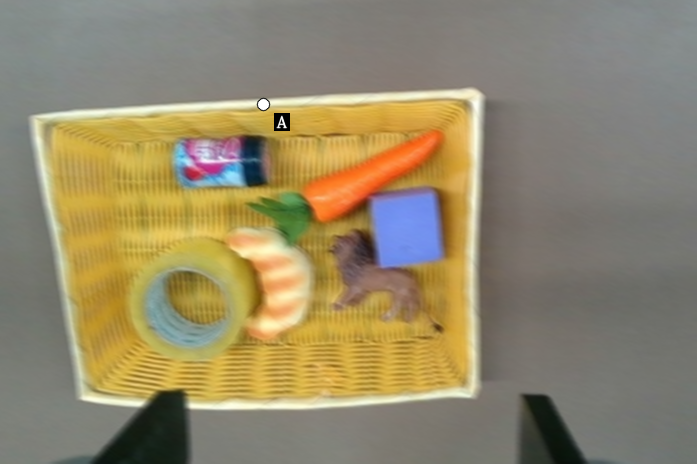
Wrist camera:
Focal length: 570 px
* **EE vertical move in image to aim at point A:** Up
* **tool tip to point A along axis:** 34 cm
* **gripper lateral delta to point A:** 10 cm left
